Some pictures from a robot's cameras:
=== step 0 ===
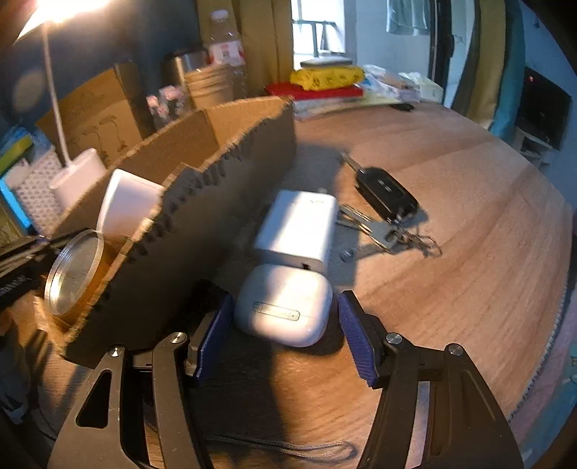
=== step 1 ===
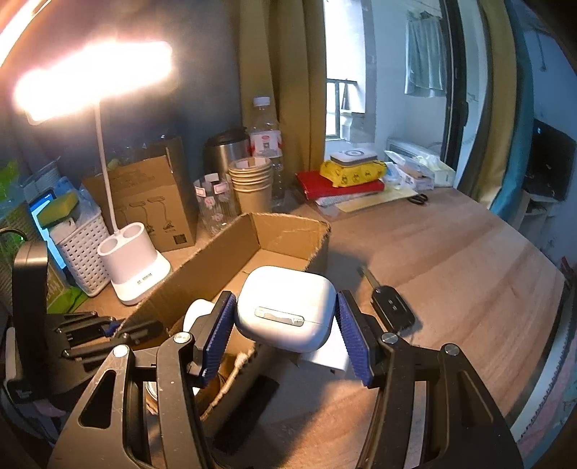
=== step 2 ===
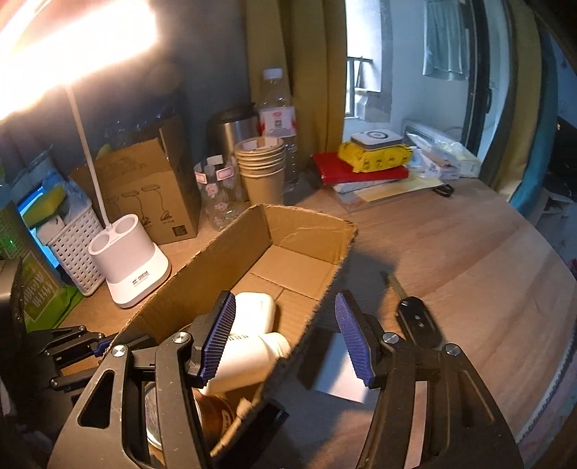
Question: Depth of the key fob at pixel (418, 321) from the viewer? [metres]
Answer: About 0.182 metres

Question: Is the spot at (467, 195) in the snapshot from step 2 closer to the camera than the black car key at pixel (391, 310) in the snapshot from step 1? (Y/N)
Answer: N

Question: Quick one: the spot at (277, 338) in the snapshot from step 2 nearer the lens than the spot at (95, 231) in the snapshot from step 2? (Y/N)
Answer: Y

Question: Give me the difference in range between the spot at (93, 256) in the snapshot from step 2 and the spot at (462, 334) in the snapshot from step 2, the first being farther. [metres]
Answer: About 0.044 metres

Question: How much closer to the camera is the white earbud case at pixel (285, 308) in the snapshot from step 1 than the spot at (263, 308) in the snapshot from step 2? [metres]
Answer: 0.103 metres

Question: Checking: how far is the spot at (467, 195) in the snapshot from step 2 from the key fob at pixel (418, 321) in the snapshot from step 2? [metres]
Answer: About 0.363 metres

